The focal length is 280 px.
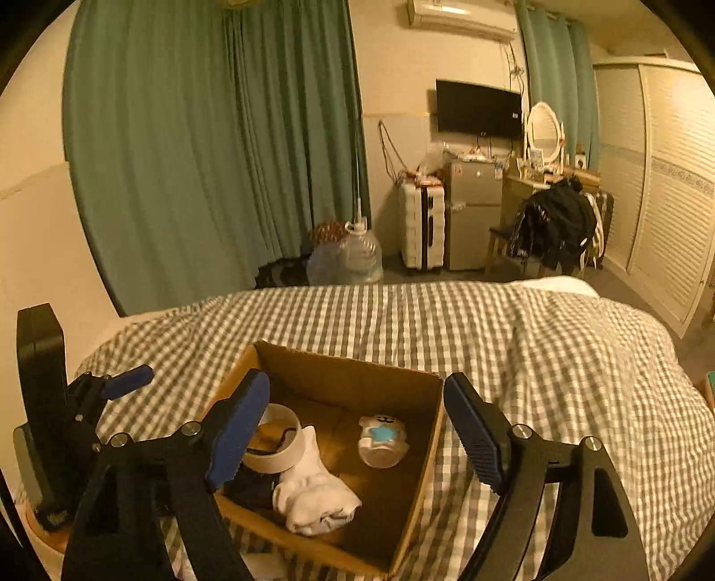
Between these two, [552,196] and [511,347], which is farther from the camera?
[552,196]

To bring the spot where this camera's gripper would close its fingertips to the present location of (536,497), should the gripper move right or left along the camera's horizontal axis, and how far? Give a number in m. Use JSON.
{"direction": "right", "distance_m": 0.045}

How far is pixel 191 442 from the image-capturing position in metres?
0.064

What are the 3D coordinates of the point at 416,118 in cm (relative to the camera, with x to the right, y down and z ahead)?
(45.4, -136.6, 171.6)

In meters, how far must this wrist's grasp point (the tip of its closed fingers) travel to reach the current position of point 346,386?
0.179

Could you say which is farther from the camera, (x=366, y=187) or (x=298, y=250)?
(x=298, y=250)

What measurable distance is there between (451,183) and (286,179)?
126.1 cm

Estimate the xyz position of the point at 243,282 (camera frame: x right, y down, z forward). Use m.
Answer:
(-0.780, -0.125, 1.794)

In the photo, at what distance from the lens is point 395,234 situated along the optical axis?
2210 mm

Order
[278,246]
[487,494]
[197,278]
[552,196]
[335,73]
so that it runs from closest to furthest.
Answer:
[487,494], [552,196], [197,278], [335,73], [278,246]

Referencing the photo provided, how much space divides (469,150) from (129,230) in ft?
7.311

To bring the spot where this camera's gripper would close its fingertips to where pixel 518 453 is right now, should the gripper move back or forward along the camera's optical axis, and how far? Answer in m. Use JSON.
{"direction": "back", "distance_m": 0.066}

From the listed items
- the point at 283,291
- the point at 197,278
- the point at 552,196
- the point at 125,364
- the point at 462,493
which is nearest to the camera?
the point at 462,493

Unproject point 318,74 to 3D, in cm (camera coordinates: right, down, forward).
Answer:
(-29.3, -176.1, 160.8)

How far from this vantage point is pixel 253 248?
207.1cm

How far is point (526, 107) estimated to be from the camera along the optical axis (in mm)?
1534

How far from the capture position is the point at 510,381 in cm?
29.2

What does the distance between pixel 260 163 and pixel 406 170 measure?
3.770 feet

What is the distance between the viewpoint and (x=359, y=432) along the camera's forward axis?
30.9 centimetres

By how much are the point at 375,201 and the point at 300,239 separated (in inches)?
28.36

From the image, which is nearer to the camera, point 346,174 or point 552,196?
point 552,196

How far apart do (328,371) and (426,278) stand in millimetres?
1698

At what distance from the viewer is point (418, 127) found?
1.753m

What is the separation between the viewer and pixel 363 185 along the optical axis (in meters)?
2.042

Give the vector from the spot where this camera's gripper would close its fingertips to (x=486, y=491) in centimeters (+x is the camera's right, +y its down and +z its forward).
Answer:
(11.9, 14.0, 5.9)

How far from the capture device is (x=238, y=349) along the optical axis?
42.9cm

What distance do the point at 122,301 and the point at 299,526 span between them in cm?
97.1
